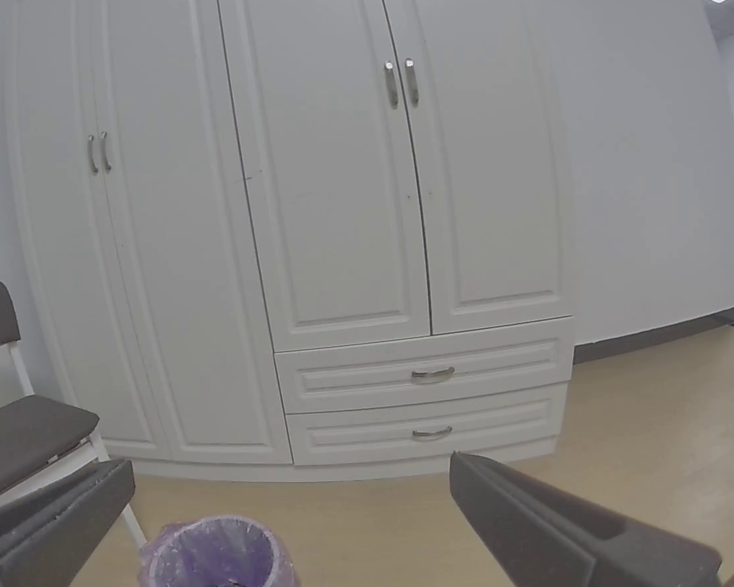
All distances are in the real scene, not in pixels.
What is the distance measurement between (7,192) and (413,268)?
145.3cm

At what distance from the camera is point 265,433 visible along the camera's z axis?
0.906 meters

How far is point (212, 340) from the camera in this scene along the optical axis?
83.5cm

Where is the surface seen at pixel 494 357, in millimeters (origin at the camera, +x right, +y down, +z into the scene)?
(333, 163, 888)

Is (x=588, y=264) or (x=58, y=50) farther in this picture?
(x=588, y=264)

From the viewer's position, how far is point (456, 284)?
0.844 m

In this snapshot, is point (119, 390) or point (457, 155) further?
point (119, 390)

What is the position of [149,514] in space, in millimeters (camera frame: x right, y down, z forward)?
(-612, 675, 778)

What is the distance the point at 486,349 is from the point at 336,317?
1.287ft

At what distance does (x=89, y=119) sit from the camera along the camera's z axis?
67.5 centimetres

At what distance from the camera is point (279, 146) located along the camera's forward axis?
742 mm

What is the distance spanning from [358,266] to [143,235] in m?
0.566

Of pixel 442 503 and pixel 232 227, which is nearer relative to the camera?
pixel 232 227

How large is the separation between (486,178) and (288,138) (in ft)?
1.544

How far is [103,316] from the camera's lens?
80.0 centimetres

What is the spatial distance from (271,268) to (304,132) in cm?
33.0

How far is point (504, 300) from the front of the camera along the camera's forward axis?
86.2 cm

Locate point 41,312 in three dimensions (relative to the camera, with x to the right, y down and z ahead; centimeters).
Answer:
(-102.2, 6.3, 78.0)

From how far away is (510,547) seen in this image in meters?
0.069

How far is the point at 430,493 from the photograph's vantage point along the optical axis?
90.2 centimetres

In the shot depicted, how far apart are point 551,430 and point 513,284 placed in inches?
18.68
